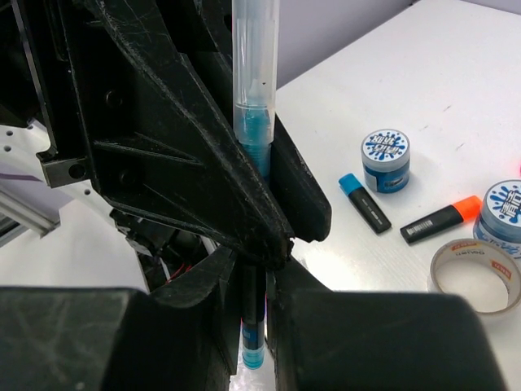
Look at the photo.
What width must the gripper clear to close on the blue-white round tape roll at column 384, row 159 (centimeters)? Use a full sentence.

Side to side, the width of the blue-white round tape roll at column 384, row 159 is about 6.2 cm.

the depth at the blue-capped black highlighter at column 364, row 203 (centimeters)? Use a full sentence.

Relative to the camera, the blue-capped black highlighter at column 364, row 203 sits at a depth of 45.4 cm.

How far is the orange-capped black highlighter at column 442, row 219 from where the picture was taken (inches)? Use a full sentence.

Seen from the camera, the orange-capped black highlighter at column 442, row 219 lies at a depth of 15.9 in.

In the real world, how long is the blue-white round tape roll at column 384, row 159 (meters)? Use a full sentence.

At full length, the blue-white round tape roll at column 384, row 159 measures close to 0.090 m.

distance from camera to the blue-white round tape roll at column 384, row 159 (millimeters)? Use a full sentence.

The depth of the blue-white round tape roll at column 384, row 159 is 421 mm.

